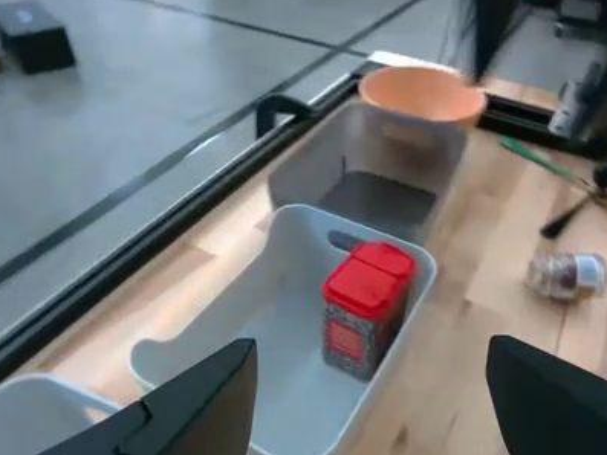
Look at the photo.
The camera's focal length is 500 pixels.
(1) Tell me how to nudge the arm so it's aiming right at the bin at (282, 435).
Solution: 4.4 cm left, then 17.2 cm down.
(2) Is the fingertip distance to the can at (364, 303) shorter than 50 cm?
Solution: Yes.
(3) Along the tool's pointing axis, how far past the tip is the bin at (282, 435)?
Solution: Roughly 18.9 cm.
